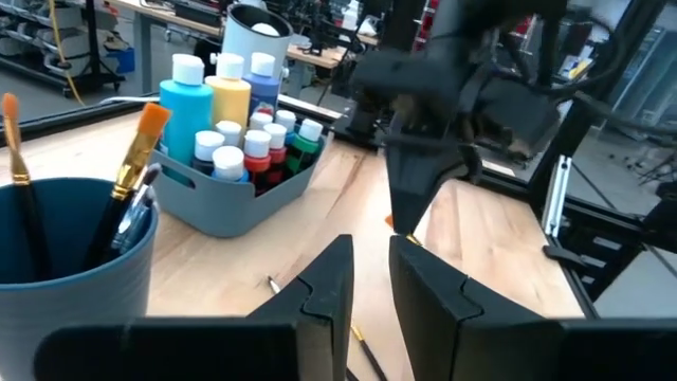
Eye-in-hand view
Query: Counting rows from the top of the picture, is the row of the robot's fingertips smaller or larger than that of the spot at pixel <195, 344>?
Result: Smaller
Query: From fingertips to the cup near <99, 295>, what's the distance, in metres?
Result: 0.132 metres
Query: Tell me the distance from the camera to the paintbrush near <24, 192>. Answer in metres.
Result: 0.176 metres
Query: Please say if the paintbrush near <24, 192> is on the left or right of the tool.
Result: Left
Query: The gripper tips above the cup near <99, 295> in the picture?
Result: Yes
